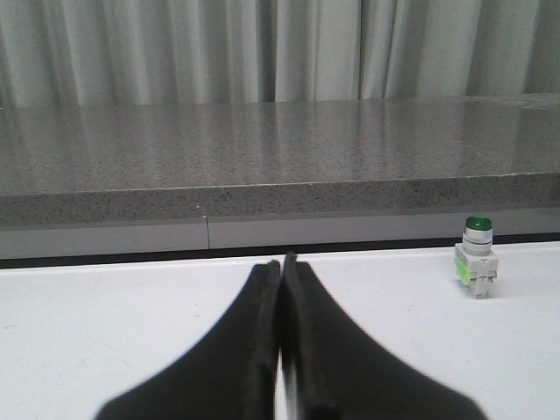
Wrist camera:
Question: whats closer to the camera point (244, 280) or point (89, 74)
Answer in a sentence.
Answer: Point (244, 280) is closer.

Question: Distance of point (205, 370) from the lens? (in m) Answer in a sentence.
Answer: The camera is 0.070 meters from point (205, 370).

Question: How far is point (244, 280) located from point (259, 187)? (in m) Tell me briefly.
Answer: roughly 0.109 meters

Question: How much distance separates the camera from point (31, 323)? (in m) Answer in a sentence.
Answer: It's roughly 0.433 meters from the lens.

